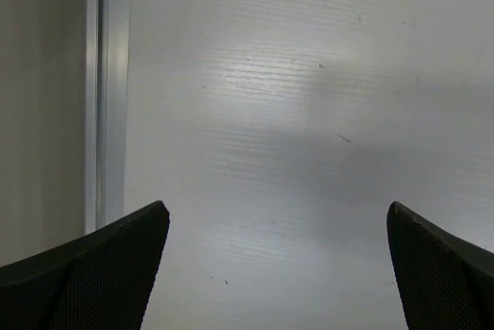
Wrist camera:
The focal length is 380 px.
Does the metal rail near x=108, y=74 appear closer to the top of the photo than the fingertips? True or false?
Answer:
True.
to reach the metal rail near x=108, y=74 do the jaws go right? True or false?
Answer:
False.
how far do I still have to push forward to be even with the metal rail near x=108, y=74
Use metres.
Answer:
Approx. 0.167 m.
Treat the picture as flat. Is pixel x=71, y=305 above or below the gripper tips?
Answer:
Below.
